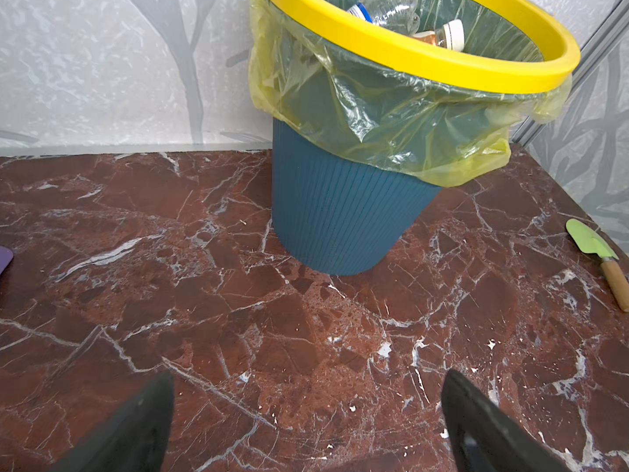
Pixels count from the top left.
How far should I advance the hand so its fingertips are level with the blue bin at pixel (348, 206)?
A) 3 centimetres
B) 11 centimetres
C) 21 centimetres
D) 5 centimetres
C

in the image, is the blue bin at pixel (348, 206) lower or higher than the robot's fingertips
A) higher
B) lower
A

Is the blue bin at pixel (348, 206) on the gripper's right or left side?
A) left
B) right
B

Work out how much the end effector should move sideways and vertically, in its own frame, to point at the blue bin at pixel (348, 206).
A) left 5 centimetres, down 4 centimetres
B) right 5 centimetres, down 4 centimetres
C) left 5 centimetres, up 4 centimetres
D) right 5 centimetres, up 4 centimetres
B

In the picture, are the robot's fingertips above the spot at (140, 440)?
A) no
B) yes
B

